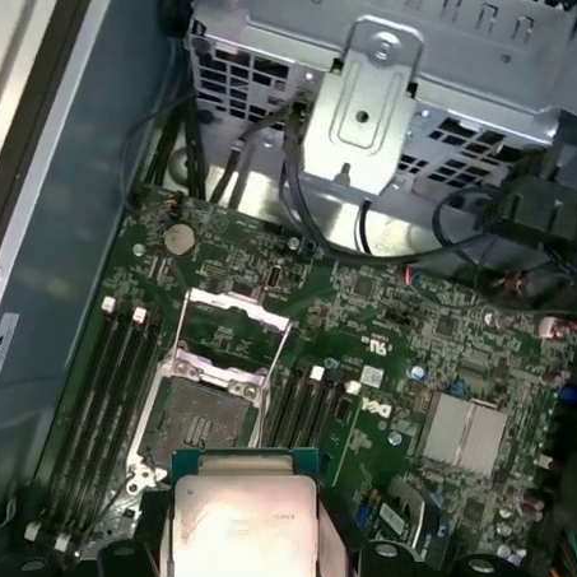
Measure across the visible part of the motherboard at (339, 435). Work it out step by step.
Real span ≈ 30.4 cm
Opposite edges: (78, 353), (534, 496)
Span in the image = √((534 − 78)² + (496 − 353)²) = 478 px
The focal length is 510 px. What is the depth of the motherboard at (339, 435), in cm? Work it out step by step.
Distance from the camera = focal length × real span / span in the image = 510 × 30.4 / 478 = 32.4 cm
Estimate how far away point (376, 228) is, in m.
0.34
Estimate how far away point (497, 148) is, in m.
0.27
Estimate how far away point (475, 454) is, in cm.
31.0
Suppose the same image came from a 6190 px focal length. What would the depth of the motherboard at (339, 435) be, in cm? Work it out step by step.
Distance from the camera = focal length × real span / span in the image = 6190 × 30.4 / 478 = 393.7 cm
